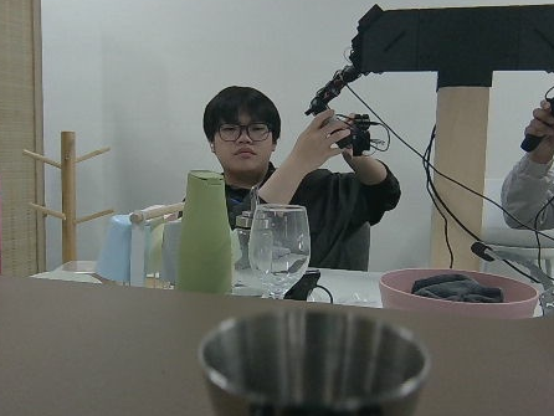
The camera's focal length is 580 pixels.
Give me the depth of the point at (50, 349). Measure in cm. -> 45.2
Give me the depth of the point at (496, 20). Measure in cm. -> 110.5
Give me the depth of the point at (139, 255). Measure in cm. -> 78.5
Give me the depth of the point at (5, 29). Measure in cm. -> 174.3
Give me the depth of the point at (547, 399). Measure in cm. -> 38.9
